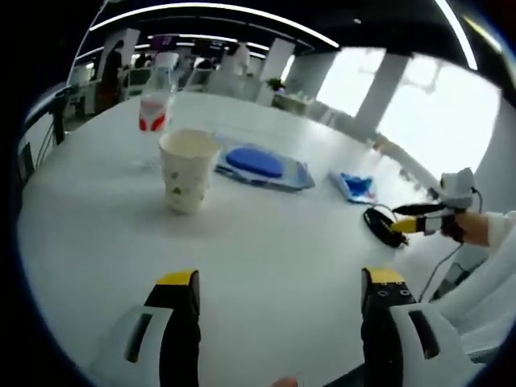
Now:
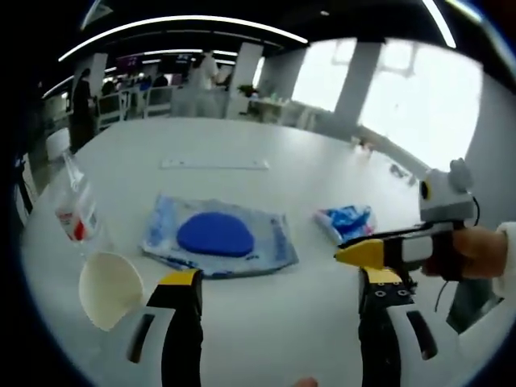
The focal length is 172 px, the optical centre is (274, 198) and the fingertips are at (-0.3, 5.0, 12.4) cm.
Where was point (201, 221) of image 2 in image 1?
[244, 151]
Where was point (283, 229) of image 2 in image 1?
[305, 168]
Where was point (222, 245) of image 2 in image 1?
[260, 166]
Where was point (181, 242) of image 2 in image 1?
[229, 160]
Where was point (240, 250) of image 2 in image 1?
[272, 171]
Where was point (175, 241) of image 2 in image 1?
[224, 160]
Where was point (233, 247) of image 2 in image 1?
[267, 169]
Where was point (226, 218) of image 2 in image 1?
[263, 153]
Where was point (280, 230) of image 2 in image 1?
[302, 168]
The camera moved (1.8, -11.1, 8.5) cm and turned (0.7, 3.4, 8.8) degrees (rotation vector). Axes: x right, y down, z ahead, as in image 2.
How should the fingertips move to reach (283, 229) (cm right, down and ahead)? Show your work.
Same point in image 1: (305, 168)
Lens distortion: small
With the camera's turn undone = (305, 168) rotated by (-0.7, -3.4, -8.8) degrees = (290, 167)
Parallax in y = 167 - 229 = -62 px
Pixels from centre = 167 - 198 = -31 px
Depth = (focal length * move down - pixels from centre * move ahead) / parallax = (172 * (-11.1) - (-31) * 8.5) / (-62) = (-1909.2 - (-263.5)) / (-62) = -1645.7 / (-62) = 26.5 cm
Right of the camera = (x - centre x) * depth / focal length = (283 - 274) * 26.5 / 172 = 1.4 cm
Down from the camera = (y - centre y) * depth / focal length = (229 - 198) * 26.5 / 172 = 4.8 cm
Offset = (right, down, depth) - fingertips = (1.4, 4.8, 26.5) - (-0.3, 5.0, 12.4) = (1.7, -0.2, 14.1) cm
Between the fingers? no
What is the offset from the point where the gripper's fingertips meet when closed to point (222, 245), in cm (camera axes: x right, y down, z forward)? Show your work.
Same point in image 1: (260, 166)
Lens distortion: small
With the camera's turn undone = (260, 166) rotated by (-0.7, -3.4, -8.8) degrees = (245, 171)
Parallax in y = 171 - 245 = -74 px
Pixels from centre = 171 - 198 = -27 px
Depth = (focal length * move down - pixels from centre * move ahead) / parallax = (172 * (-11.1) - (-27) * 8.5) / (-74) = (-1909.2 - (-229.5)) / (-74) = -1679.7 / (-74) = 22.7 cm
Right of the camera ~ -7.3 cm
Down from the camera ~ 6.6 cm
Offset = (right, down, depth) - fingertips = (-7.3, 6.6, 22.7) - (-0.3, 5.0, 12.4) = (-7.0, 1.6, 10.3) cm
Between the fingers? no
